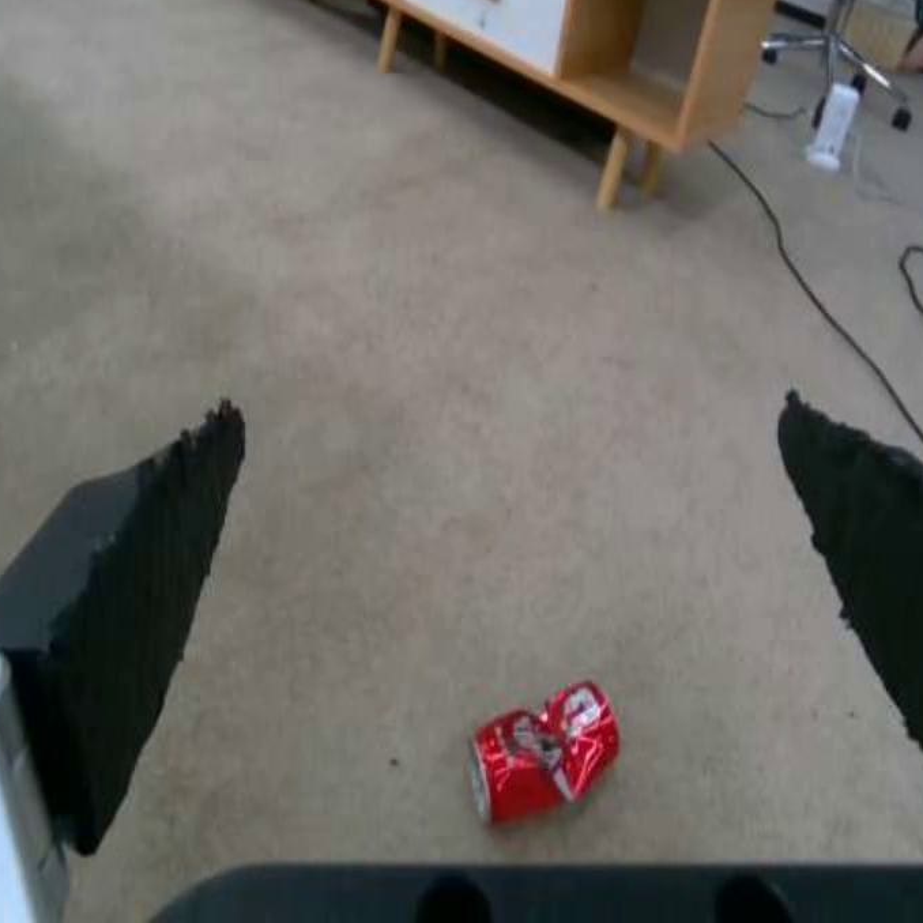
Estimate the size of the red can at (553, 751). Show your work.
Physical span ≈ 12.7 cm
Edges: (474, 786), (617, 724)
Span in the image = √((617 - 474)² + (786 - 724)²) = 156 px
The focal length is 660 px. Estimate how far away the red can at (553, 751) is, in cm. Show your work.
Depth = focal length × physical span / span in the image = 660 × 12.7 / 156 = 53.7 cm
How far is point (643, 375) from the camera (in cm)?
100.2
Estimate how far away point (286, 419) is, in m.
0.810
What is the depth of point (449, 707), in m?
0.601
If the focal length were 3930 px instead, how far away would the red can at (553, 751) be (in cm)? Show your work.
Depth = focal length × physical span / span in the image = 3930 × 12.7 / 156 = 319.9 cm
